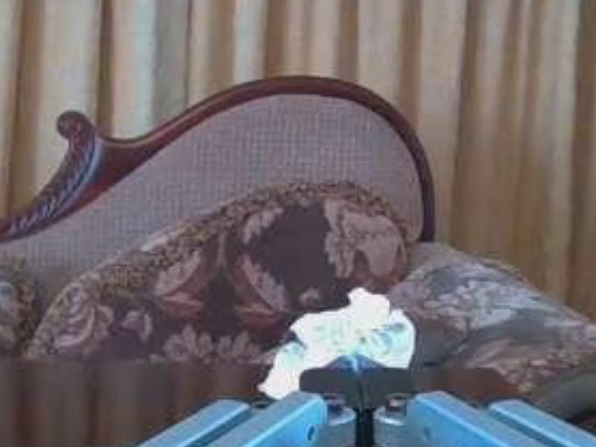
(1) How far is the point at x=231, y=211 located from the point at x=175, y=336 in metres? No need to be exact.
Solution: 0.3
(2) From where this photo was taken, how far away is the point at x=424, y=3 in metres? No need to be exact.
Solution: 2.4
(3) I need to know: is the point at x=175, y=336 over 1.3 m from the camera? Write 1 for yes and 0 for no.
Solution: 1
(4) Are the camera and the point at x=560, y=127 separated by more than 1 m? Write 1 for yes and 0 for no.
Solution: 1
